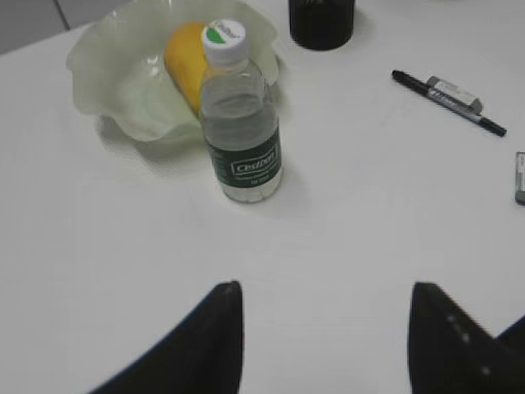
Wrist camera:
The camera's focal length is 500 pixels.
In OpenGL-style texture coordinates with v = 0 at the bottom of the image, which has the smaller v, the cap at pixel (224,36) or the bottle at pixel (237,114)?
the bottle
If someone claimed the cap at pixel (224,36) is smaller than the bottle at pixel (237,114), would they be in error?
no
